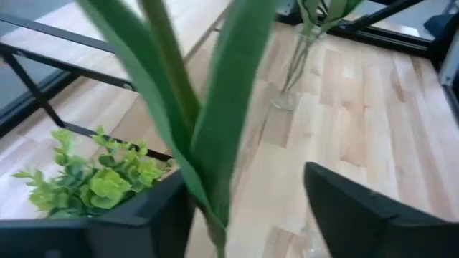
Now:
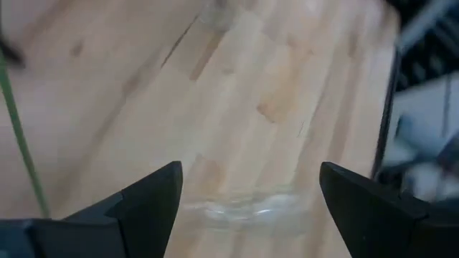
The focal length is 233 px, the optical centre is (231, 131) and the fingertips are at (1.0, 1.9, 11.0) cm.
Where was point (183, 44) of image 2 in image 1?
[268, 125]
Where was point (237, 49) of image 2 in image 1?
[306, 119]
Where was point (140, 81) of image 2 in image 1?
[248, 156]
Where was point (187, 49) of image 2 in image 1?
[272, 127]
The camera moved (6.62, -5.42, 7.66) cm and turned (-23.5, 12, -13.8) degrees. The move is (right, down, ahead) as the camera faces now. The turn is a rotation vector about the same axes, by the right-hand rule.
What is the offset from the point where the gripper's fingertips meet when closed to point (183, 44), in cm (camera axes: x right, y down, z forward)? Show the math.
Same point in image 1: (268, 125)
Lens distortion: small
Corrected for the turn = (268, 125) rotated by (23.5, -12, 13.8) degrees = (233, 28)
Parallax in x = 233 - 183 = 50 px
Pixels from centre = 233 - 231 = 2 px
Depth = (focal length * move right - pixels from centre * move ahead) / parallax = (233 * 6.62 - 2 * 7.66) / 50 = (1542.46 - 15.32) / 50 = 1527.14 / 50 = 30.5 cm
Right of the camera = (x - centre x) * depth / focal length = (183 - 231) * 30.5 / 233 = -6.3 cm
Down from the camera = (y - centre y) * depth / focal length = (44 - 131) * 30.5 / 233 = -11.4 cm
From the fingertips = (right, down, depth) - fingertips = (-6.3, -11.4, 30.5) - (1.0, 1.9, 11.0) = (-7.3, -13.3, 19.5) cm
Would the fingertips close on that exact spot? no
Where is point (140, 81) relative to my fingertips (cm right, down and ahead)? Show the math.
Same point in image 1: (248, 156)
Lens distortion: small
Corrected for the turn = (248, 156) rotated by (23.5, -12, 13.8) degrees = (204, 56)
Parallax in x = 204 - 140 = 64 px
Pixels from centre = 204 - 231 = -27 px
Depth = (focal length * move right - pixels from centre * move ahead) / parallax = (233 * 6.62 - (-27) * 7.66) / 64 = (1542.46 - (-206.82)) / 64 = 1749.28 / 64 = 27.3 cm
Right of the camera = (x - centre x) * depth / focal length = (140 - 231) * 27.3 / 233 = -10.7 cm
Down from the camera = (y - centre y) * depth / focal length = (81 - 131) * 27.3 / 233 = -5.9 cm
From the fingertips = (right, down, depth) - fingertips = (-10.7, -5.9, 27.3) - (1.0, 1.9, 11.0) = (-11.7, -7.8, 16.3) cm
Would the fingertips close on that exact spot? no
